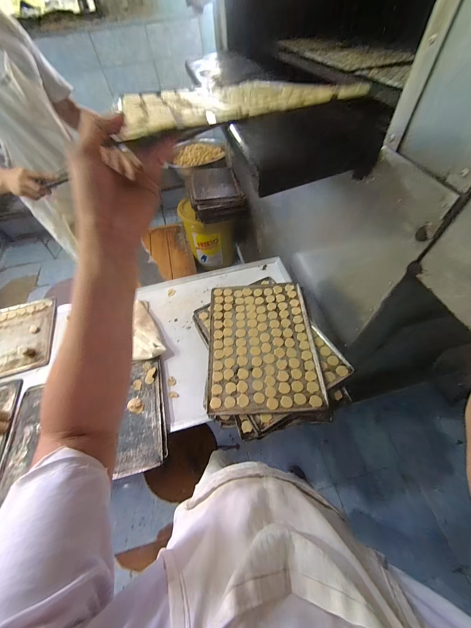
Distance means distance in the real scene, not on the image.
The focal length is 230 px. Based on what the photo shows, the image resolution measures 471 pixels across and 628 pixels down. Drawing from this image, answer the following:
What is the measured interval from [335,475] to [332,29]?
2.308 meters

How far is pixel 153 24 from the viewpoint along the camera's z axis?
169.8 cm

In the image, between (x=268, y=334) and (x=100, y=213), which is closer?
(x=100, y=213)

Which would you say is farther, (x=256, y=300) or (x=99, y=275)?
(x=256, y=300)

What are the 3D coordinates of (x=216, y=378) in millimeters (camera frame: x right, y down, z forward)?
(-57, 192, 682)

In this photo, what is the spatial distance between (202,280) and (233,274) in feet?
0.465

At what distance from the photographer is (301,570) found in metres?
0.214

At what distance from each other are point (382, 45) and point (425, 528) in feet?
7.472

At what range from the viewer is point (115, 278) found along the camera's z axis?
258 millimetres

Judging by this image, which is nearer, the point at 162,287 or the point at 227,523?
the point at 227,523

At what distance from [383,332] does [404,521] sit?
0.991m

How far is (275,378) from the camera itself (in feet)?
2.196

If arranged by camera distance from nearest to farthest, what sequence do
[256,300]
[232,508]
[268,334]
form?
[232,508], [268,334], [256,300]

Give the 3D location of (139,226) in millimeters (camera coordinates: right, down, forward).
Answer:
(-107, -97, 253)

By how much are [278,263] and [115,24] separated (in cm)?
229.8

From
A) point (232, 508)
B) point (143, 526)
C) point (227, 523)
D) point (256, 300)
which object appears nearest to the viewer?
point (227, 523)

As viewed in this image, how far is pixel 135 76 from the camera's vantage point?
1.909m

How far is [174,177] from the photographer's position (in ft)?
7.228

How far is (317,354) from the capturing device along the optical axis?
0.700 meters

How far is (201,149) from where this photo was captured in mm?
2125

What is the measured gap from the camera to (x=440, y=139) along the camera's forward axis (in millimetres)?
348

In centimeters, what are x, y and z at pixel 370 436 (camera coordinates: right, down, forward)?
(76.5, 69.8, 129.6)

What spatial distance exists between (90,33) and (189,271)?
6.234ft
